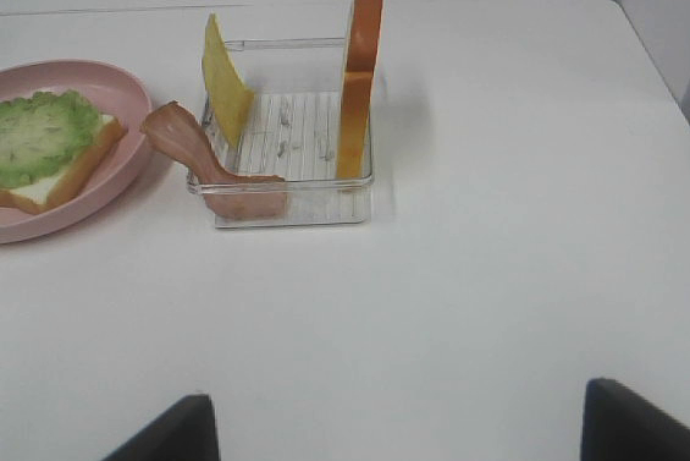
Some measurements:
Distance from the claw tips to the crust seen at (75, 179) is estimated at 44.4 cm.
